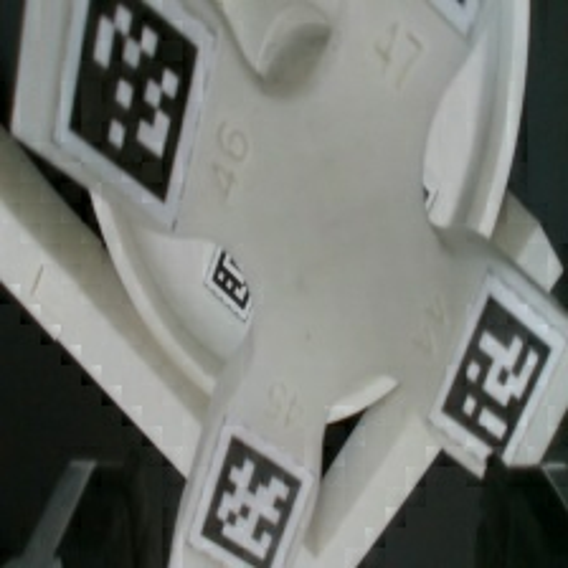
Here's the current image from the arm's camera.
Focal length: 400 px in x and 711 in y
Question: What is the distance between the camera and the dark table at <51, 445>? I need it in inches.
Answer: Its depth is about 9.6 in.

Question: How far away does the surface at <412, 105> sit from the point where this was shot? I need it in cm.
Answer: It's about 8.4 cm away.

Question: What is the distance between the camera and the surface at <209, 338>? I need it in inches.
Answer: Estimated at 8.9 in.

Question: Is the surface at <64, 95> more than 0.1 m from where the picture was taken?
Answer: No

